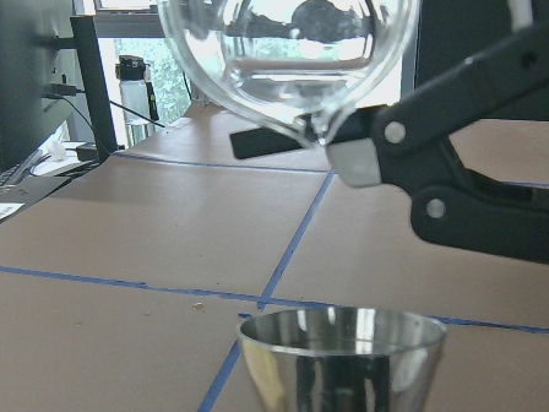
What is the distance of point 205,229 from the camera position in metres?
0.745

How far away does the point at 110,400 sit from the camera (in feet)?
1.469

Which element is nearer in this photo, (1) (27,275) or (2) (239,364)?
(2) (239,364)

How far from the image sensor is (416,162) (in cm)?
13.1

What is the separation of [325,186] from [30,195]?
0.497 metres

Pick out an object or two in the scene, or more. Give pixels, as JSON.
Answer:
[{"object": "glass cup", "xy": [289, 27]}]

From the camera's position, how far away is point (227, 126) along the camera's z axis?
1.221 m

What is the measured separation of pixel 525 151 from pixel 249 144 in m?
0.976

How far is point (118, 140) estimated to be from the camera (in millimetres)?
1249

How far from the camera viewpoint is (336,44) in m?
0.133

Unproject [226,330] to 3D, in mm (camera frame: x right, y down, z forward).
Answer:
(-45, 117, 532)

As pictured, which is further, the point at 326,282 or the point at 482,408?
the point at 326,282

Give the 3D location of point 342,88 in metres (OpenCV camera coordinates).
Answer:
(0.016, -0.027, 0.132)

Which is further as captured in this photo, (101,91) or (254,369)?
(101,91)

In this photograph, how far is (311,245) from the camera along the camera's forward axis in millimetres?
689

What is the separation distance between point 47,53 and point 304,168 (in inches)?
19.71

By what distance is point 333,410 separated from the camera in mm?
129

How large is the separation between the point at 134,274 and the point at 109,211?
0.200 metres
